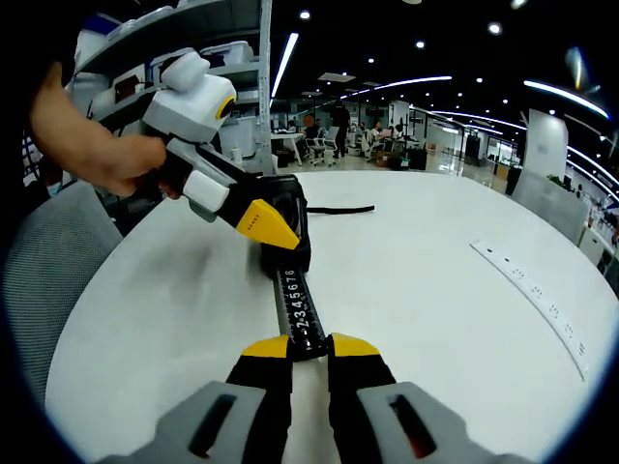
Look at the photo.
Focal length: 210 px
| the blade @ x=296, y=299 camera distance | 0.15 metres |
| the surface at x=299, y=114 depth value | 5.26 metres |
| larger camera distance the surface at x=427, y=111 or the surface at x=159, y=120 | The surface at x=427, y=111 |
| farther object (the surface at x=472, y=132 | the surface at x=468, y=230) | The surface at x=472, y=132 |
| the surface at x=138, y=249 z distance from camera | 0.23 metres |
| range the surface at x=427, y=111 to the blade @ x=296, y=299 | 6.96 metres |
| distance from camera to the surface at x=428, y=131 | 4.72 metres |
